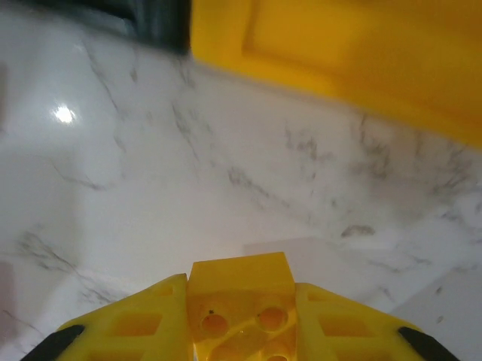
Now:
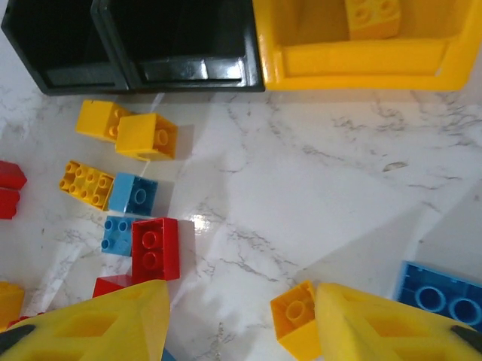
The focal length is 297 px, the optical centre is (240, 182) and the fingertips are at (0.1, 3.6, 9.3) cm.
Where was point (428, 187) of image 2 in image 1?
[391, 268]
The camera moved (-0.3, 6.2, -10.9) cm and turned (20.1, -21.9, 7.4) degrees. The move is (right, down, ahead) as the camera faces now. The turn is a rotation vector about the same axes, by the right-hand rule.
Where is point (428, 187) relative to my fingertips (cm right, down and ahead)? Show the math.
Match in image 1: (391, 268)
Lens distortion: small
With the camera's turn undone = (391, 268) rotated by (-20.1, 21.9, -7.4) degrees = (678, 425)
Shift in x = 678 - 428 = 250 px
Pixels from centre = 678 - 240 = 438 px
Depth = (focal length * move right - pixels from centre * move ahead) / shift = (297 * (-0.3) - 438 * (-10.9)) / 250 = (-89.1 - (-4774.2)) / 250 = 4685.1 / 250 = 18.7 cm
Right of the camera = (x - centre x) * depth / focal length = (428 - 240) * 18.7 / 297 = 11.8 cm
Down from the camera = (y - centre y) * depth / focal length = (187 - 182) * 18.7 / 297 = 0.3 cm
From the fingertips = (right, down, depth) - fingertips = (11.8, 0.3, 18.7) - (0.1, 3.6, 9.3) = (11.7, -3.3, 9.4) cm
Between the fingers? no
